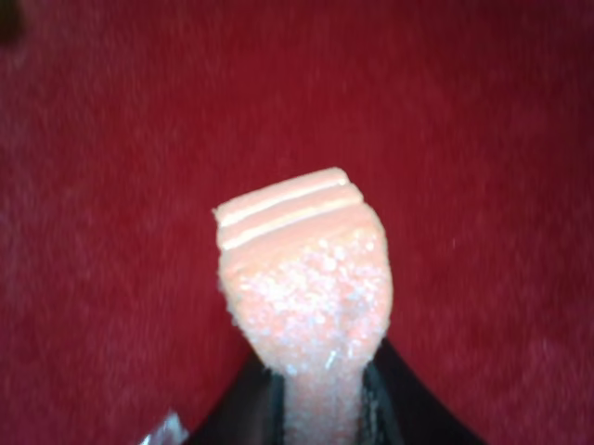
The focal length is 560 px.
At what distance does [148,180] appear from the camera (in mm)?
211

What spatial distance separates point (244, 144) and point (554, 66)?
14.4 centimetres

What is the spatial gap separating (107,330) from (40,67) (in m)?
0.097

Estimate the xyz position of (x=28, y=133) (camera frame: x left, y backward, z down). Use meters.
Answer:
(0.094, -0.199, -0.031)

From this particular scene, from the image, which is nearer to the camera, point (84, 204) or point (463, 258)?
point (84, 204)

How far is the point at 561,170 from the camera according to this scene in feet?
0.845

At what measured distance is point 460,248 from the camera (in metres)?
0.248

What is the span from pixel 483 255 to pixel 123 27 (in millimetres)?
173

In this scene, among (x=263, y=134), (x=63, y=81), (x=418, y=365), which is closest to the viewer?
(x=63, y=81)

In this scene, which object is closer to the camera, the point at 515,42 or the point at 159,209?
the point at 159,209

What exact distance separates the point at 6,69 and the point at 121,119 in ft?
0.132

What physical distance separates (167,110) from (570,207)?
0.183 metres

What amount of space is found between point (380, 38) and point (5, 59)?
139mm

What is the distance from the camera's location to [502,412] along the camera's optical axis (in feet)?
0.848

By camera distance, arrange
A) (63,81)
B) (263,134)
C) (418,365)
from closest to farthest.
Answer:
(63,81) < (263,134) < (418,365)

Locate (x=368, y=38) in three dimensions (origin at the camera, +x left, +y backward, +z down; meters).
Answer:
(-0.028, -0.229, -0.075)

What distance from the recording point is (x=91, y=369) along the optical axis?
0.211 metres

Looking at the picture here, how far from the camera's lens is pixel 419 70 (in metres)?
0.236

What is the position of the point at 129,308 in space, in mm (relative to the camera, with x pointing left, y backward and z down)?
(63, -213, 32)

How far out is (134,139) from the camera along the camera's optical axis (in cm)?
20.8

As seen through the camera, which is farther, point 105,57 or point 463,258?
point 463,258

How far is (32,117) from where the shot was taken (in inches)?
7.80

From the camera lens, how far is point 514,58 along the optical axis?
248 millimetres
